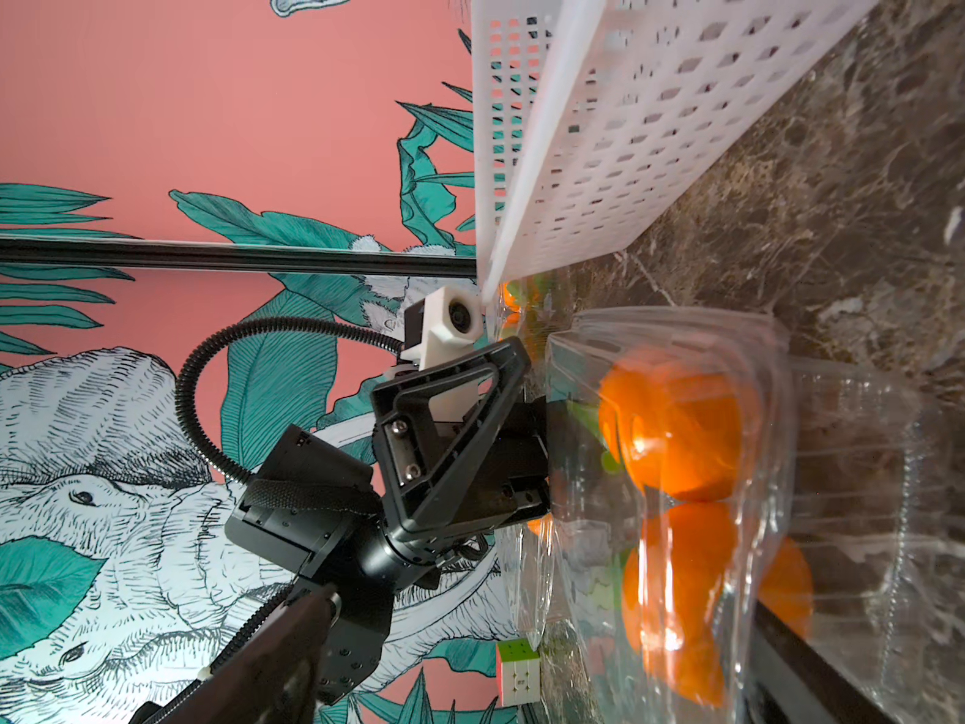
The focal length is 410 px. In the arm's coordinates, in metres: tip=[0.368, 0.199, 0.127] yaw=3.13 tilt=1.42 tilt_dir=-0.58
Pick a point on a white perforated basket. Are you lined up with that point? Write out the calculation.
White perforated basket: pixel (659, 78)
Where the gripper would land, going straight down: (935, 582)
Error right in the image ~ -0.005 m
Error up in the image ~ 0.134 m
Image right, in the arm's axes = (cos(yaw), sin(yaw)) = (cos(3.13), sin(3.13)) = (-1.000, 0.012)
Image up, in the arm's axes = (-sin(yaw), cos(yaw)) = (-0.012, -1.000)
Move = error right * image right + error up * image up = -0.005 * (-1.000, 0.012) + 0.134 * (-0.012, -1.000) = (0.003, -0.134) m
Target = tip + move = (0.368, 0.199) + (0.003, -0.134) = (0.371, 0.065) m
Distance to move = sqrt(0.003**2 + (-0.134)**2) = 0.134 m
Lined up (within 0.02 m)? 0.134 >= 0.02, so no
